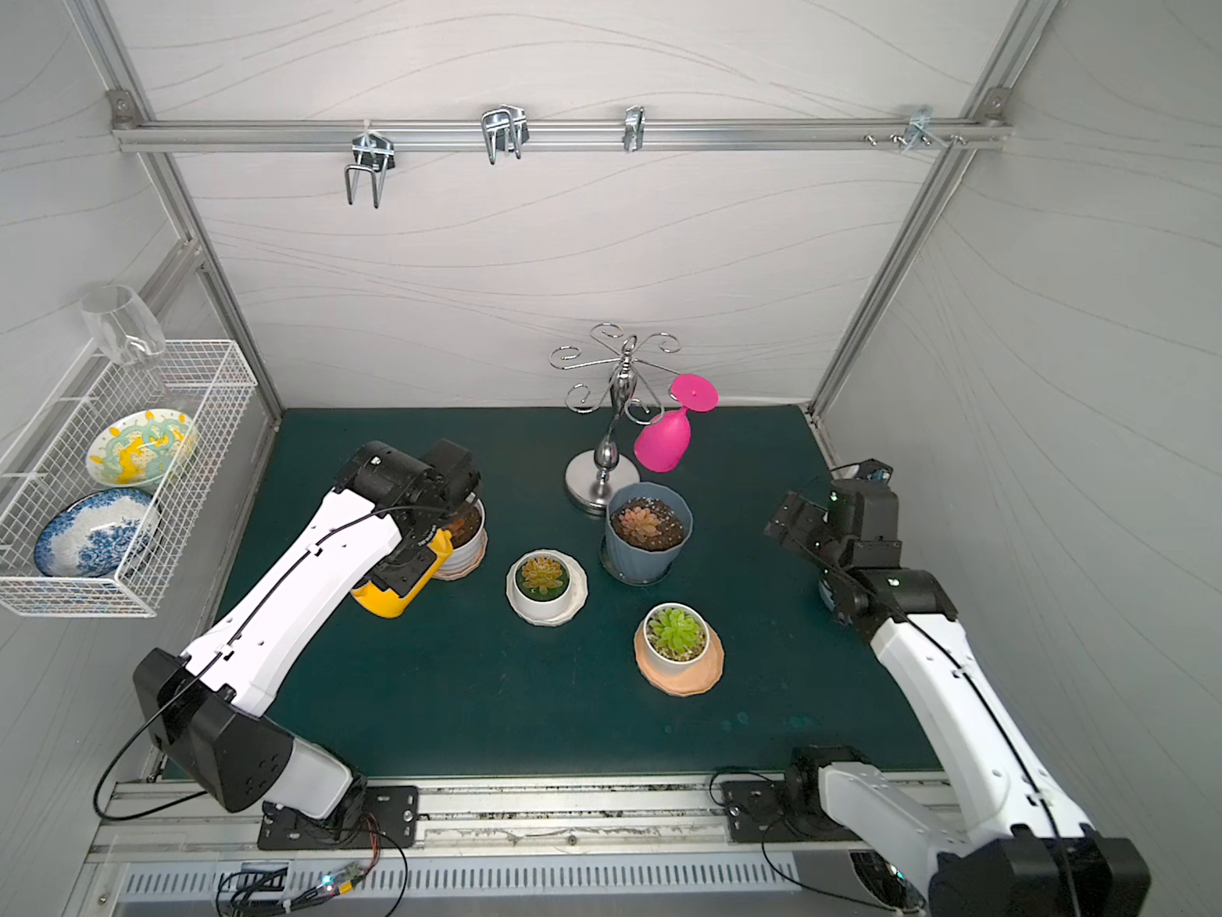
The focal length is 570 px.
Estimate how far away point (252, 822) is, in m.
0.755
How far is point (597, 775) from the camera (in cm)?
78.2
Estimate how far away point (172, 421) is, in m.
0.715
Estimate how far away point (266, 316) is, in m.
1.098
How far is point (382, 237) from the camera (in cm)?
97.9
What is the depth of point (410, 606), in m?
0.794
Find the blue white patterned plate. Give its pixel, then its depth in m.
(90, 536), 0.638 m
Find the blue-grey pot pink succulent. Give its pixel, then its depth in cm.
(648, 524), 93.0 cm
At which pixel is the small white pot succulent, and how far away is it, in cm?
(548, 588), 89.5 cm
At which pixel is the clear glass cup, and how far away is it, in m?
(110, 310), 0.647 m
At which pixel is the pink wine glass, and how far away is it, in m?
(660, 445), 0.967 m
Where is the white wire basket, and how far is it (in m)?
(85, 513), 0.632 m
